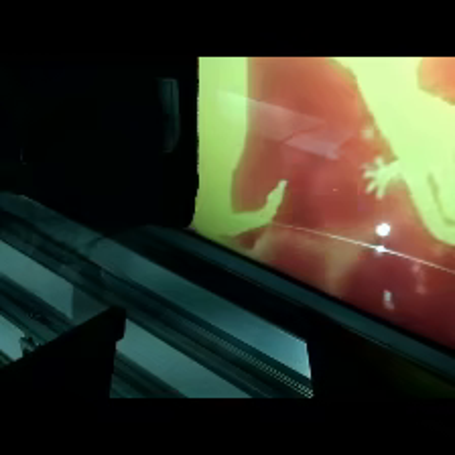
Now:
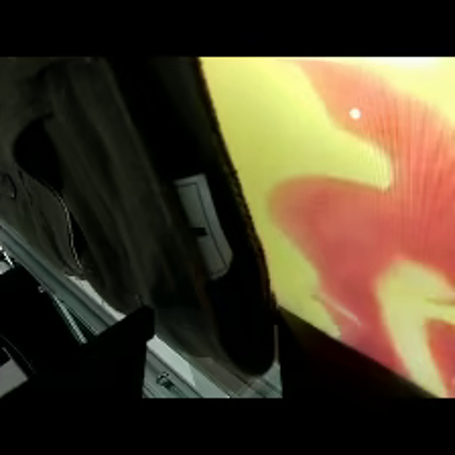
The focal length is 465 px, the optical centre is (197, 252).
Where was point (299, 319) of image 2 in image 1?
on the gripper
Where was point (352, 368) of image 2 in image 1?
on the gripper
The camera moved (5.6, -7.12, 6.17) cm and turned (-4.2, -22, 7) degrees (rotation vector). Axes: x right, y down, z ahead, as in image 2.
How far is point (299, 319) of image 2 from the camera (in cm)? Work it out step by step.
In image 1: it moves with the camera, so can't triangulate
Estimated depth ≈ 14.9 cm
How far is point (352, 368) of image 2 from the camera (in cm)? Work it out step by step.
In image 1: it moves with the camera, so can't triangulate
Estimated depth ≈ 11.5 cm
